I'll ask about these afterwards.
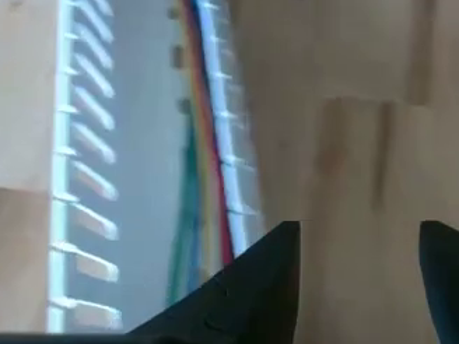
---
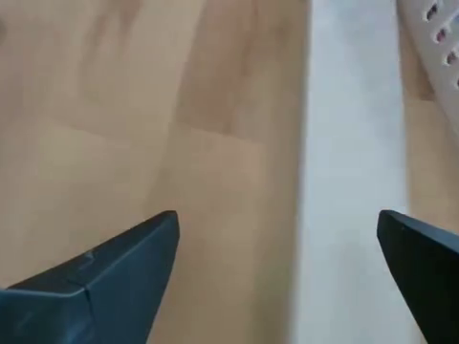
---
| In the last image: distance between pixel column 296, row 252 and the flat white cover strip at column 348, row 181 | 4 cm |
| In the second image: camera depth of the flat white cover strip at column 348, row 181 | 14 cm |
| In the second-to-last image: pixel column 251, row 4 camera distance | 21 cm |
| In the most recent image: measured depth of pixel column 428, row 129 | 16 cm |
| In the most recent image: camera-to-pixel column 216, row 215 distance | 13 cm |
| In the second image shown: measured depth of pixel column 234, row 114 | 14 cm |
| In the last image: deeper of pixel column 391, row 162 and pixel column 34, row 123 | pixel column 391, row 162 |
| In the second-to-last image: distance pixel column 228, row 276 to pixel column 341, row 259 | 9 cm |
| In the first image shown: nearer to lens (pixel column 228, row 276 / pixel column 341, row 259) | pixel column 228, row 276 |
